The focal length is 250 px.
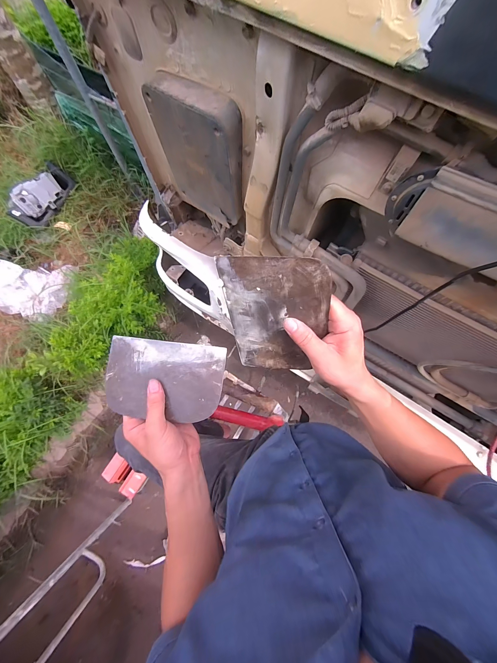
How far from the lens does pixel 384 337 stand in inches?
35.26

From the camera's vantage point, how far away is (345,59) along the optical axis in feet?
0.954

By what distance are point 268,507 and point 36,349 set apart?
231.0cm

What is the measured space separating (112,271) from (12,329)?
1.082m

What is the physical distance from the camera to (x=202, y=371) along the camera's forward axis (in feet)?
1.116

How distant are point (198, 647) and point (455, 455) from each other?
1.165 ft

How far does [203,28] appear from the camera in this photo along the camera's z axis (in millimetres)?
421

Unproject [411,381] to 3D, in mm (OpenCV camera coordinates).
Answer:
(697, 213, 1069)

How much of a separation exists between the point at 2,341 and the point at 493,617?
2.856 m

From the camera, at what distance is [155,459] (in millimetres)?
307

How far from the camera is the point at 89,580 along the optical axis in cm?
175.3

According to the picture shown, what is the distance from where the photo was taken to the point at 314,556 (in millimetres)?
221

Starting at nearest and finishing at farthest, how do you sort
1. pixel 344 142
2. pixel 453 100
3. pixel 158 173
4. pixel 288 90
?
pixel 453 100 < pixel 288 90 < pixel 344 142 < pixel 158 173

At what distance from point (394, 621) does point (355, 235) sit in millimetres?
764

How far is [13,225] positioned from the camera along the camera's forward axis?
2.078 m

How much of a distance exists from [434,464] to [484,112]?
41.2 centimetres

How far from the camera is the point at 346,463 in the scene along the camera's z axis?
0.395m

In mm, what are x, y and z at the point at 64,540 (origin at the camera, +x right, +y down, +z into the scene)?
(-1297, 1477, 1765)

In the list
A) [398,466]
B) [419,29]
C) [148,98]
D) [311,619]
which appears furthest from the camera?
[148,98]

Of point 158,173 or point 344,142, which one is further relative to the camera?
point 158,173

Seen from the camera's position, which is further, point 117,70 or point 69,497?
point 69,497

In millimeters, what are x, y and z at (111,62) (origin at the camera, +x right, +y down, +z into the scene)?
(-331, -649, 604)

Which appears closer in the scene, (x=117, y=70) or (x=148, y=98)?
(x=148, y=98)
